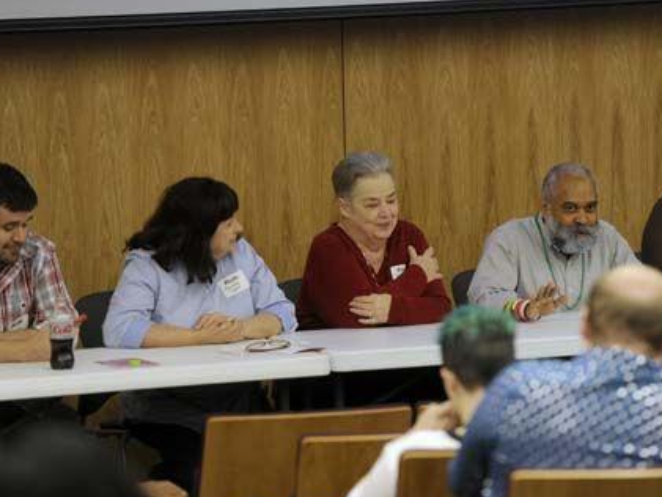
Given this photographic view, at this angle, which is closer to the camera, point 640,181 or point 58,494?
point 58,494

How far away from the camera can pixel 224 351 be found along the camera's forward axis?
857 centimetres

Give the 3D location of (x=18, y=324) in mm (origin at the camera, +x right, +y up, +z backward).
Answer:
(-1043, -254, -8879)

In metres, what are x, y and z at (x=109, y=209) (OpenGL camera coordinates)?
(-0.95, 0.16, -11.37)

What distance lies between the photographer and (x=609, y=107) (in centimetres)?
1188

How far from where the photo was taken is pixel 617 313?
5358 mm

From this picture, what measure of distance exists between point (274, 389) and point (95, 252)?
2.59m

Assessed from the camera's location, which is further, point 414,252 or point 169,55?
point 169,55

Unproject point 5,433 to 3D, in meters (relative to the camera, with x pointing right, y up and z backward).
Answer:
(-1.04, -0.59, -8.50)

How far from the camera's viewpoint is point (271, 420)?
662cm

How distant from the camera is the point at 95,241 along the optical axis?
11363 mm

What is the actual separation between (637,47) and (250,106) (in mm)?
1790

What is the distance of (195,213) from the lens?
29.3 ft

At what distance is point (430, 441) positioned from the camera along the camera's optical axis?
556 cm

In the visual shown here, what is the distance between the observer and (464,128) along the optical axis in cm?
1175

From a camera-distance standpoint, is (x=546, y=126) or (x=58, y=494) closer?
(x=58, y=494)

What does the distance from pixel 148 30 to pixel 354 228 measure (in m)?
2.23

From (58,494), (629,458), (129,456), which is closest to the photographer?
(58,494)

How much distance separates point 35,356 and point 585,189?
7.72 feet

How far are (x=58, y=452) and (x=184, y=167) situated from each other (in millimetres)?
9028

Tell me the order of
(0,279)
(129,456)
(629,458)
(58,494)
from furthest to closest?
(129,456), (0,279), (629,458), (58,494)

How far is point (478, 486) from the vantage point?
518cm

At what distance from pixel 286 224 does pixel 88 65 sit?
1119 mm
